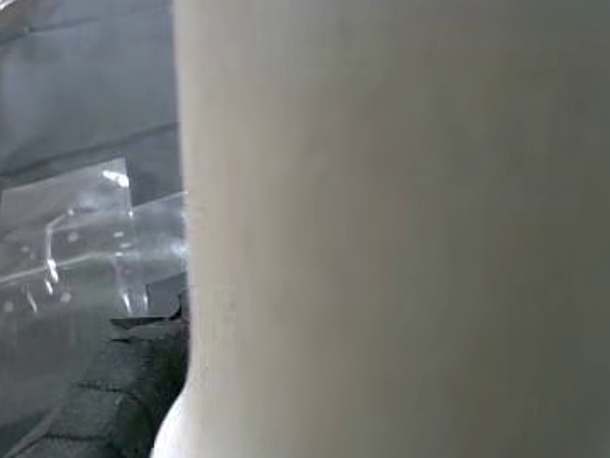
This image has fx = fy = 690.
Question: What is the direct line distance between the surface at (75,122) and the surface at (560,318)? Tell me briefly.
Answer: Straight line: 39.0 cm.

Question: Tell me the distance from the camera to the surface at (521,353). Answer in a sentence.
Answer: It's roughly 5.1 cm from the lens.

Question: depth from camera for the surface at (126,346)
Answer in a sentence.
Answer: It's roughly 8.4 cm from the lens.

